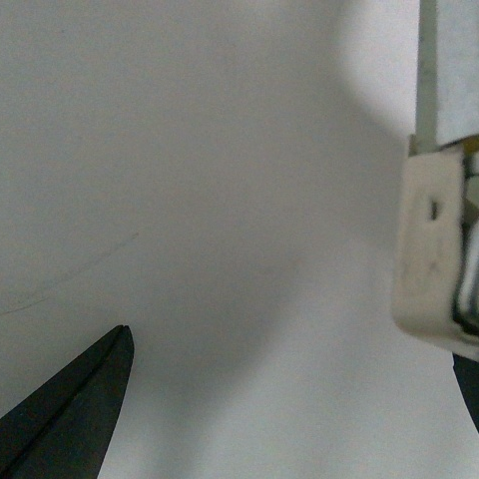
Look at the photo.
**Question:** Horizontal and vertical move so the jaws point at the handle near column 428, row 250? A rough figure will do. Don't use digits.
**Answer:** two centimetres right, four centimetres up

